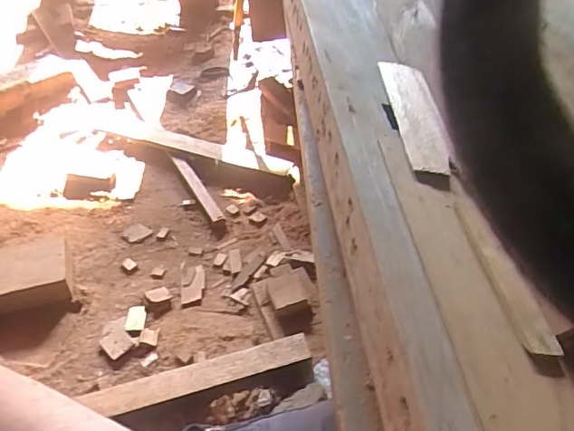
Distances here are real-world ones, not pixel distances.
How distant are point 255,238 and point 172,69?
2.437 feet

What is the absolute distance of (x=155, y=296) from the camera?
84.4 cm

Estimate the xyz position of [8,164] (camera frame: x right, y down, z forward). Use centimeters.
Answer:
(-62.5, -11.5, 114.9)

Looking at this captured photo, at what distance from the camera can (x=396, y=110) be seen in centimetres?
59.5

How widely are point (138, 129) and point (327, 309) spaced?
928 mm

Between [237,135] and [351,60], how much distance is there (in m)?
0.534

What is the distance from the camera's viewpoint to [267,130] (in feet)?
3.712

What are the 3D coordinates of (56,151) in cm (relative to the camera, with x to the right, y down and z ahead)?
(-54.0, -15.0, 119.9)

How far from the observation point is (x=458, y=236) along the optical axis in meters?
0.454

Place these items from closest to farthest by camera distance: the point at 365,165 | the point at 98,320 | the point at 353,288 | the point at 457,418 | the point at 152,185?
the point at 457,418, the point at 353,288, the point at 365,165, the point at 98,320, the point at 152,185

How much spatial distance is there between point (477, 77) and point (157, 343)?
1.914 ft

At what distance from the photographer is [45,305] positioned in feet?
2.713

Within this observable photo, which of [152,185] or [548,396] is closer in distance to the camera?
[548,396]

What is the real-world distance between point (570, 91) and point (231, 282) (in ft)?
1.828

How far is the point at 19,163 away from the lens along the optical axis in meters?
1.143

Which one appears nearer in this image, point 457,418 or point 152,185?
point 457,418

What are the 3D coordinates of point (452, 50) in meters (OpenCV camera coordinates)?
(0.214, -0.214, 0.663)

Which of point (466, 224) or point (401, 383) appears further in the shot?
point (466, 224)

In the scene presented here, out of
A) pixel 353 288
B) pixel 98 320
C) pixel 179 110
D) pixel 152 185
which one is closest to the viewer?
pixel 353 288

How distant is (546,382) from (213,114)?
993mm

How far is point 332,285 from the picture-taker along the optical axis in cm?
47.4

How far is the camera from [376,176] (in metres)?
0.493

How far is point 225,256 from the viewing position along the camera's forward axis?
90.1 centimetres
